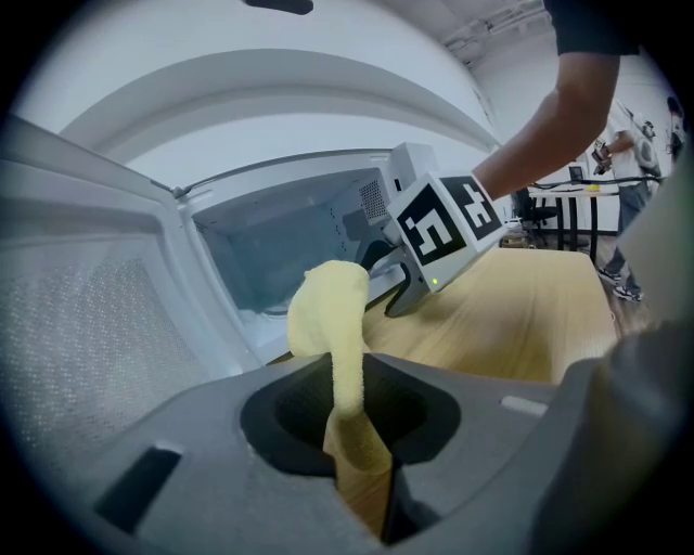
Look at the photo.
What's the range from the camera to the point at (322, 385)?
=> About 81 mm.
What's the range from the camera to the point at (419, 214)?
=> About 121 mm.
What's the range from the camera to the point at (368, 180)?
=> About 281 mm.
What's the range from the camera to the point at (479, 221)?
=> About 95 mm.
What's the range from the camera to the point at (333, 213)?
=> About 439 mm.
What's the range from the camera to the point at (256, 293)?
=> About 392 mm.
